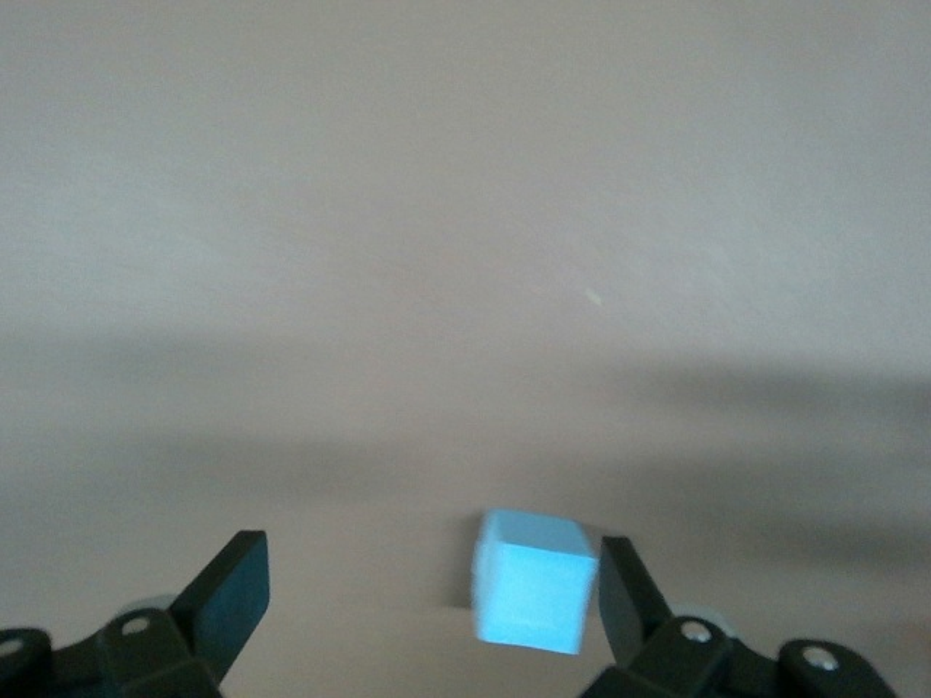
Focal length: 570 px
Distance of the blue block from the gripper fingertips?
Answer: 183 millimeters
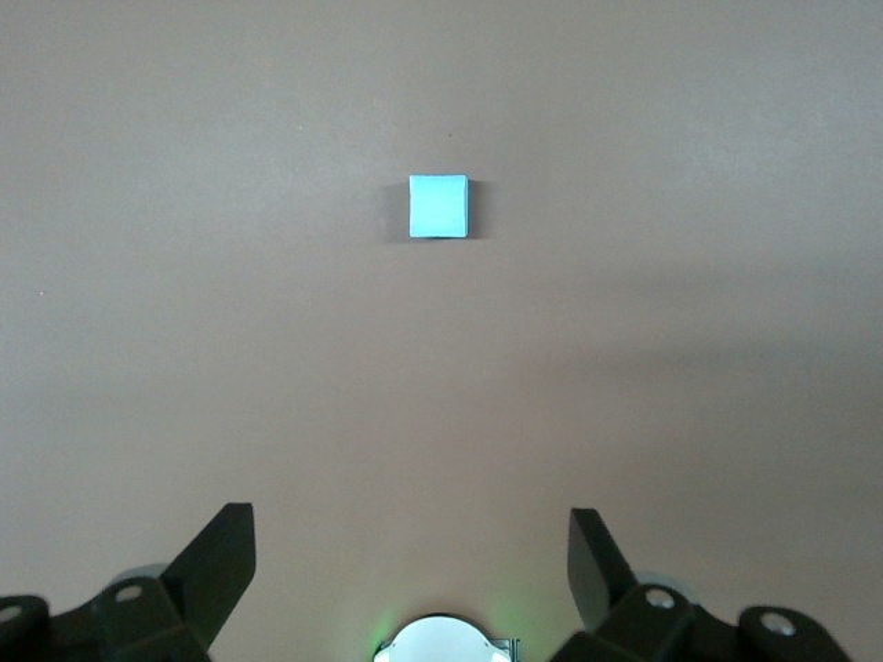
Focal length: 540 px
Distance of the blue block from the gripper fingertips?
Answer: 430 millimeters
